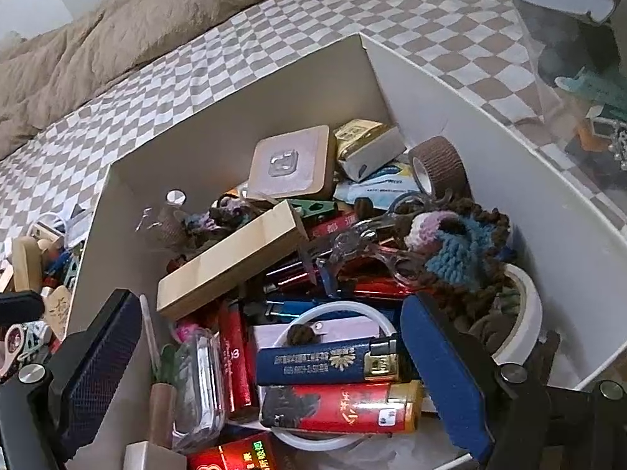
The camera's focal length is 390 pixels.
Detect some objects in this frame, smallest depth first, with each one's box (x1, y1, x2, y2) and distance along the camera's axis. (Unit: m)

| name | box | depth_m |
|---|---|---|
| blue lighter | [255, 337, 400, 385] | 0.158 |
| red lighter | [219, 301, 258, 421] | 0.185 |
| brown tape roll | [408, 136, 468, 197] | 0.236 |
| wooden block | [157, 202, 306, 320] | 0.248 |
| wooden block | [30, 221, 64, 249] | 0.491 |

